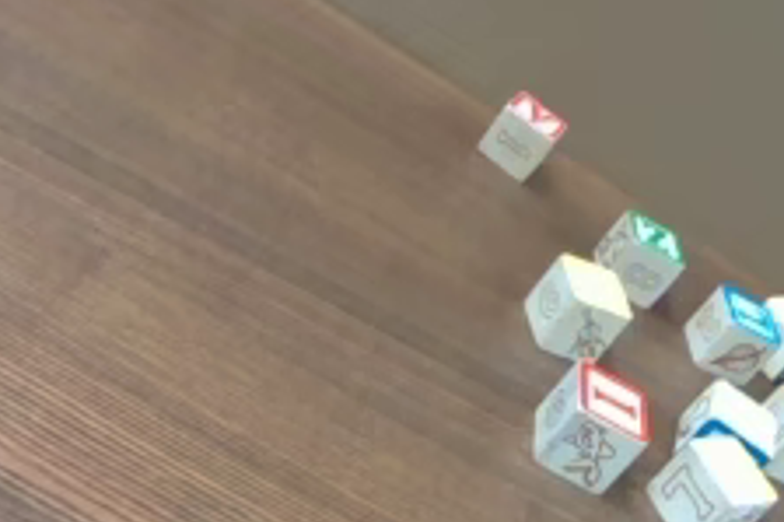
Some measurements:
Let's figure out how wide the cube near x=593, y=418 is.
4 centimetres.
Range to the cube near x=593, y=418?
40 centimetres.
